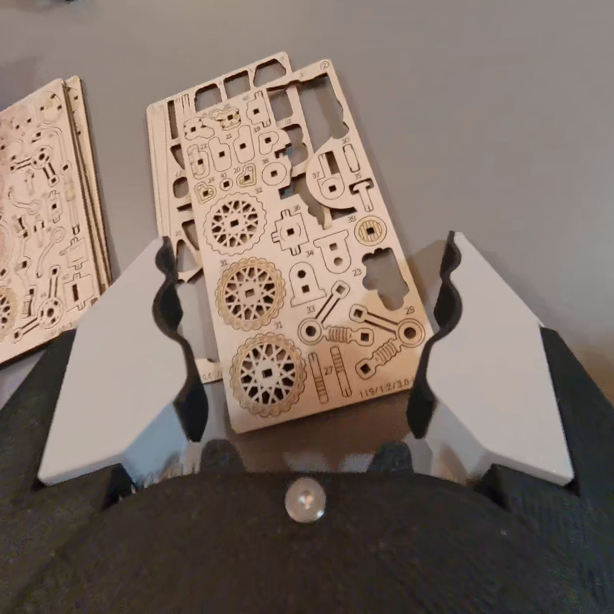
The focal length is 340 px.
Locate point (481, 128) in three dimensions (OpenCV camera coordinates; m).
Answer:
(0.080, -0.083, 0.146)

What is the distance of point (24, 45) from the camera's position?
233 millimetres

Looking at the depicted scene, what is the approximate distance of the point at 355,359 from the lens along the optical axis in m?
0.14

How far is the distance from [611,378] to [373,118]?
14.6cm

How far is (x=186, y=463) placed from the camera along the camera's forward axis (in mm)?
155

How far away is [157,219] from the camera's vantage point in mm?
177

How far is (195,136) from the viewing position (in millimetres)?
175

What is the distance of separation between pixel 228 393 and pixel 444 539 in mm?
116

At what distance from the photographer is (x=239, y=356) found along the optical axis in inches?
6.04

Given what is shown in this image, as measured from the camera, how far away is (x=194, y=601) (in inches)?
1.79

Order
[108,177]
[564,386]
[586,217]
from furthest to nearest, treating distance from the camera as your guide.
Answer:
1. [108,177]
2. [586,217]
3. [564,386]

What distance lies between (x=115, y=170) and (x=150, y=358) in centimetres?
16.6

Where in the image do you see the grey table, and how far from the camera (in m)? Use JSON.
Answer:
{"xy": [519, 19], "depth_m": 0.147}

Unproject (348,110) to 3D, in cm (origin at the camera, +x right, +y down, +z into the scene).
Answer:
(2.1, -9.7, 15.6)

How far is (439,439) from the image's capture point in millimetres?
73

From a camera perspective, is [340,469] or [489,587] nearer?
[489,587]

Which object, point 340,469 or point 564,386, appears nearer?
point 564,386

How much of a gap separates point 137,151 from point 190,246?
0.254 ft
